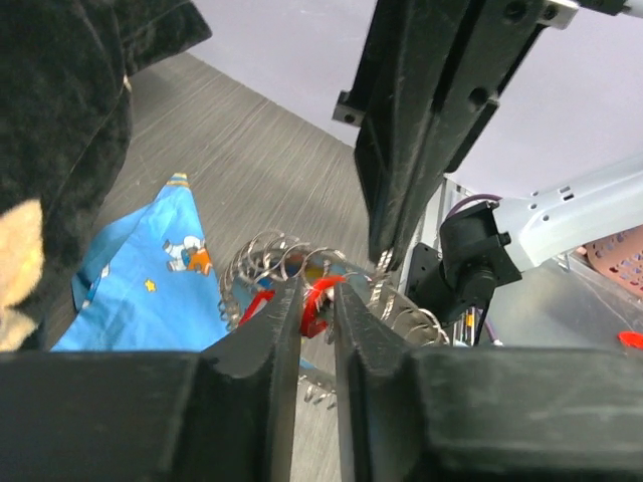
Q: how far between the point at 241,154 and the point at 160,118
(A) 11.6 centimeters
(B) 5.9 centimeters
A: (A) 11.6 centimeters
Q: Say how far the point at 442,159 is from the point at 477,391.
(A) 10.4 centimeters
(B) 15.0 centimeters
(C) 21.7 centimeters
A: (B) 15.0 centimeters
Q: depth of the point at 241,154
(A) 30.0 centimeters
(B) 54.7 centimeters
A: (B) 54.7 centimeters
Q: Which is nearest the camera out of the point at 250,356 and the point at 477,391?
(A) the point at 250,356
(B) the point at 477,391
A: (B) the point at 477,391
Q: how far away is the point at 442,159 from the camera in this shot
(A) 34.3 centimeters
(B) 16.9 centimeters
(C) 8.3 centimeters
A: (B) 16.9 centimeters
